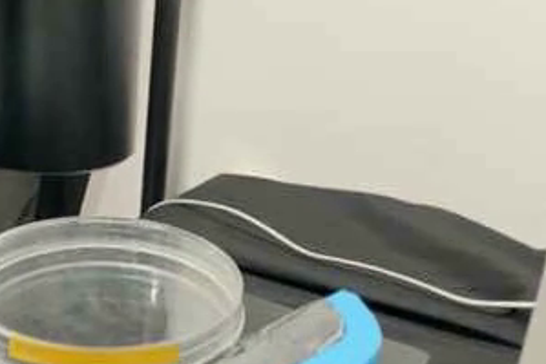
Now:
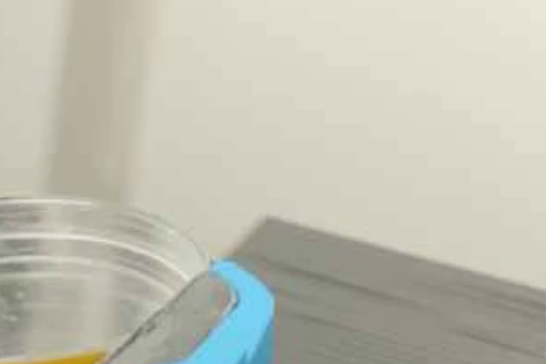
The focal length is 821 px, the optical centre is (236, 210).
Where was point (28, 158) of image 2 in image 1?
[269, 118]
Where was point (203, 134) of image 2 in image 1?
[484, 76]
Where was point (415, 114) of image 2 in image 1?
out of view
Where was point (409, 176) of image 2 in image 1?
out of view
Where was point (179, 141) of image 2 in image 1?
[453, 87]
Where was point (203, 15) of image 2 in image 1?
out of view
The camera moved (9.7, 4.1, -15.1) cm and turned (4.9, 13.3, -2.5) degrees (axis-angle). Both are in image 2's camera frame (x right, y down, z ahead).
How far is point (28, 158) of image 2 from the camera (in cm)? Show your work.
In image 1: (269, 118)
Lens distortion: small
Without the rotation = (269, 118) rotated by (-4.9, -13.3, 2.5) degrees = (79, 185)
Disparity in x = 79 - 28 = 51 px
Pixels from centre = 79 - 236 = -157 px
Depth = (focal length · move right - pixels from centre · move ahead) / disparity = (821 · 9.7 - (-157) · (-15.1)) / 51 = (7963.7 - 2370.7) / 51 = 5593 / 51 = 109.7 cm
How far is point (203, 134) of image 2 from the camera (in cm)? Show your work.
In image 1: (484, 76)
Lens distortion: small
Without the rotation = (484, 76) rotated by (-4.9, -13.3, 2.5) degrees = (289, 158)
Disparity in x = 289 - 203 = 86 px
Pixels from centre = 289 - 236 = 53 px
Depth = (focal length · move right - pixels from centre · move ahead) / disparity = (821 · 9.7 - 53 · (-15.1)) / 86 = (7963.7 - (-800.3)) / 86 = 8764 / 86 = 101.9 cm
